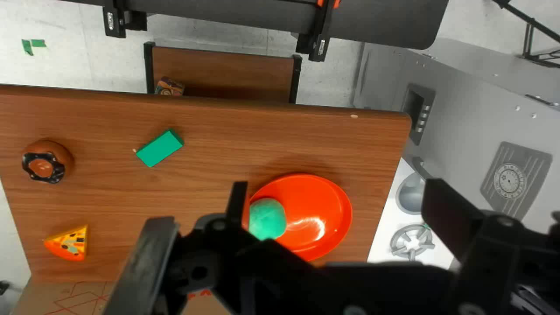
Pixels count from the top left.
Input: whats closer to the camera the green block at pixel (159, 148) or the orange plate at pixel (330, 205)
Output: The green block.
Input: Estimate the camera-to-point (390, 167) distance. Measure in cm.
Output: 51.2 cm.
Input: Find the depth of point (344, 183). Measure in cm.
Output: 51.9 cm.
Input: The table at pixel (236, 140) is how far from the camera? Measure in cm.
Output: 46.4 cm.
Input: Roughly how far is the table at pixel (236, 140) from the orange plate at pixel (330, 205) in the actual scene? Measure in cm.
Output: 19.3 cm.
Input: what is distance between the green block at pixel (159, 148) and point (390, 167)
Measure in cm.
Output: 34.9 cm.
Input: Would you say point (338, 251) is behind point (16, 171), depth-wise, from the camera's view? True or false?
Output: True.
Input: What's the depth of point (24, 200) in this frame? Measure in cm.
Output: 47.7 cm.
